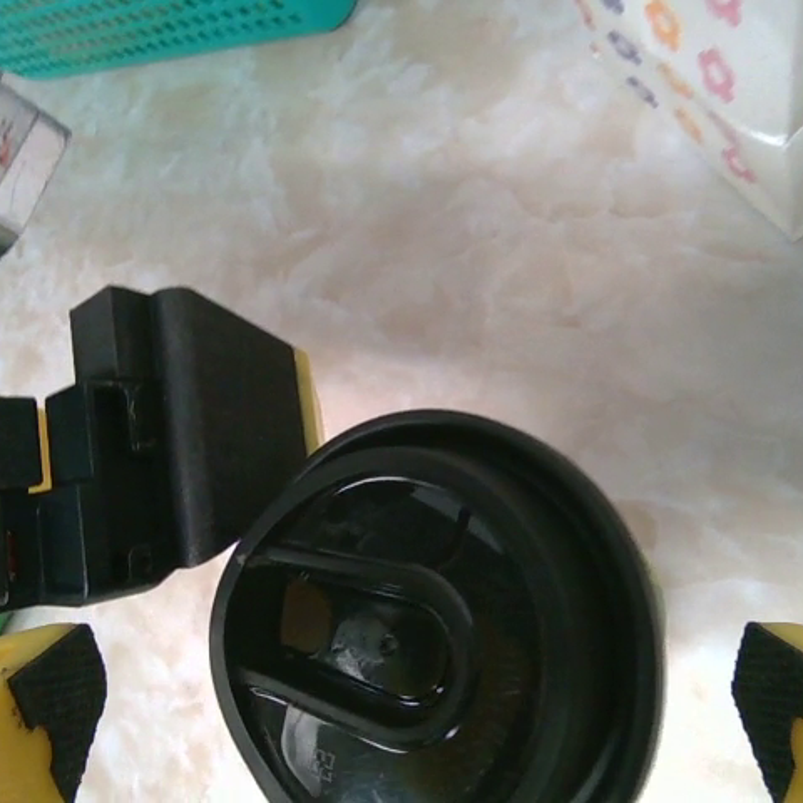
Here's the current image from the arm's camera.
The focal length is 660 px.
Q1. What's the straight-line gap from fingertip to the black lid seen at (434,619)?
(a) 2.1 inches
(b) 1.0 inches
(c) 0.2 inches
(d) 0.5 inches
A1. (b) 1.0 inches

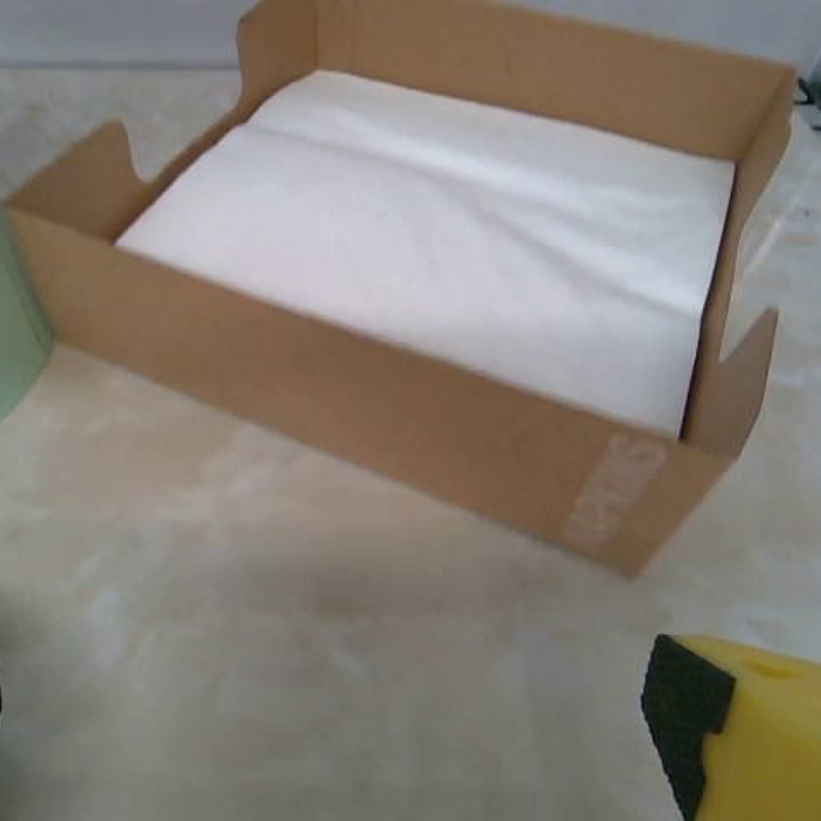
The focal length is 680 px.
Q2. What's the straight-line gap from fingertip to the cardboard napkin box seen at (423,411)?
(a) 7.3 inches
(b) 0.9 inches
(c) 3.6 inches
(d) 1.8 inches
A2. (c) 3.6 inches

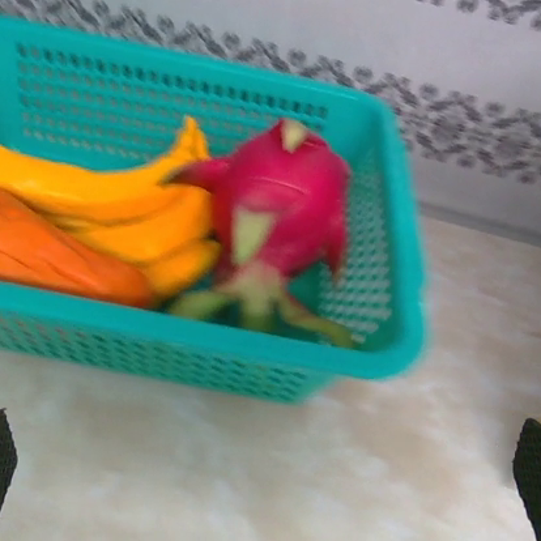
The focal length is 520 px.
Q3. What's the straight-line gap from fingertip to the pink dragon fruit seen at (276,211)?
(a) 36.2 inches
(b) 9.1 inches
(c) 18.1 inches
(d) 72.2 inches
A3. (b) 9.1 inches

